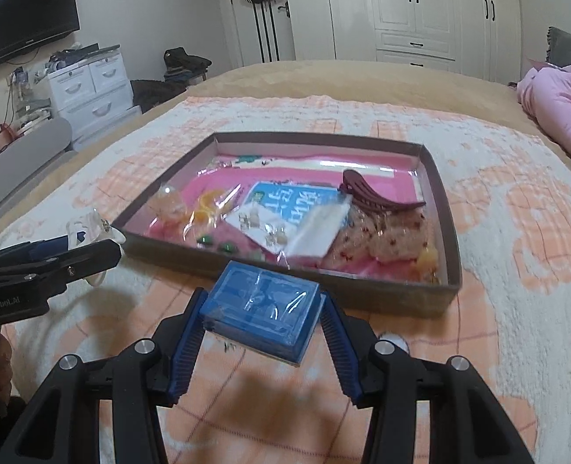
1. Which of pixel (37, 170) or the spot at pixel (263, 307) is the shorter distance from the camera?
The spot at pixel (263, 307).
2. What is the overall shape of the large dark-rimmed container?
Rectangular
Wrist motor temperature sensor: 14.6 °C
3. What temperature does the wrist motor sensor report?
14.6 °C
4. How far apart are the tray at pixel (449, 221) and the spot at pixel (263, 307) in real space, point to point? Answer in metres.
0.183 m.
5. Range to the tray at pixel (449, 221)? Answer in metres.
0.198 m.
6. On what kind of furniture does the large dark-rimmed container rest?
A table
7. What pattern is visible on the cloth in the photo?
Small scattered sprigs or flecks
